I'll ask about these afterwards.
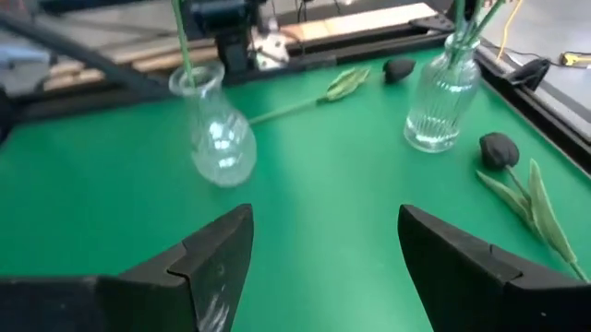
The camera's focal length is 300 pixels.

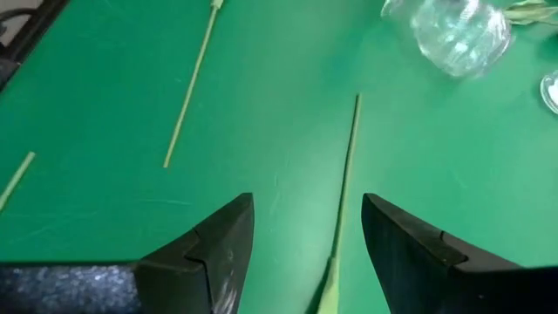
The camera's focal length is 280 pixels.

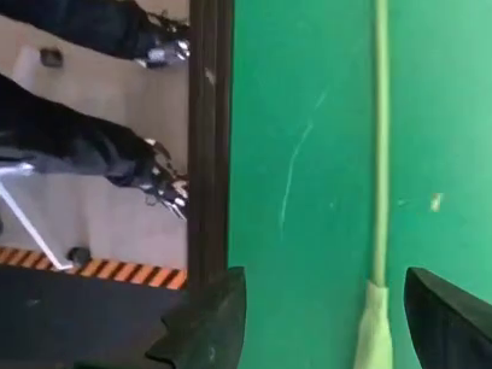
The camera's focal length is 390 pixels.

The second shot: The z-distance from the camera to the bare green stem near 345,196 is 279 mm.
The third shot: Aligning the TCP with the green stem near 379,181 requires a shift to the right.
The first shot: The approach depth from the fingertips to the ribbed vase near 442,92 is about 230 mm.
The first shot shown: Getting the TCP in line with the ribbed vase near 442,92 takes 141 mm to the right and 19 mm up.
